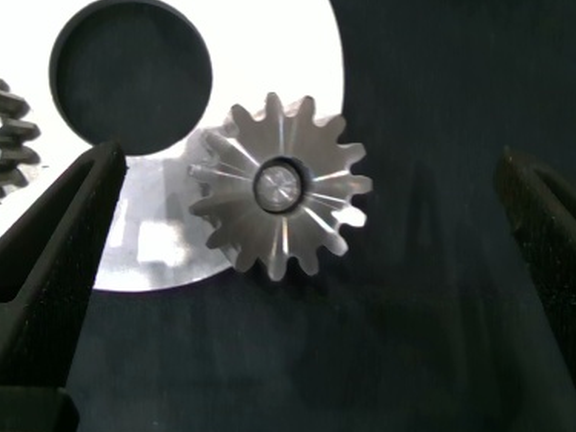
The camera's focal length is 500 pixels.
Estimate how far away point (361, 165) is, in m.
0.182
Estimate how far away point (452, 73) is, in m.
0.187
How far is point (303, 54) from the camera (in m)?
0.171
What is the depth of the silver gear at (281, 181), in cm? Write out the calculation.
Physical size ≈ 4.5 cm
Edge pixels: (281, 105), (281, 277)
Size in the image = 277 − 105 = 172 px
Distance from the camera = focal length × physical size ÷ size in the image = 500 × 4.5 ÷ 172 = 13.1 cm
